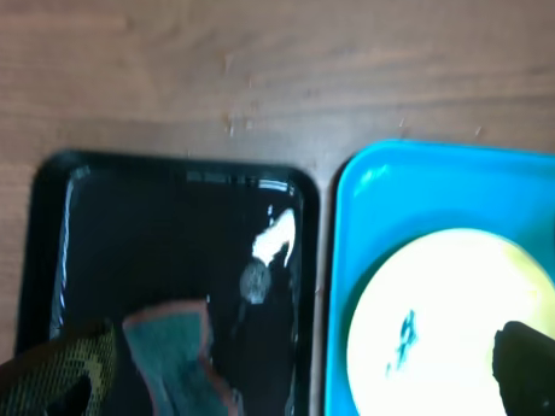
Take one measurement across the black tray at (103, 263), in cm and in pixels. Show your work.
Real span ≈ 19.6 cm
Opposite edges: (25, 273), (312, 294)
Span in the image = √((312 - 25)² + (294 - 273)²) = 288 px
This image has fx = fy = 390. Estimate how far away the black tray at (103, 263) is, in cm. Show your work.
Depth = focal length × real span / span in the image = 390 × 19.6 / 288 = 26.5 cm
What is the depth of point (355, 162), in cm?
30.4
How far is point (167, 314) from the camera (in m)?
0.28
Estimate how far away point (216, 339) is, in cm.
28.8
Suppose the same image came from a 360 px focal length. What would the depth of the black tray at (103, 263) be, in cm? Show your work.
Depth = focal length × real span / span in the image = 360 × 19.6 / 288 = 24.5 cm
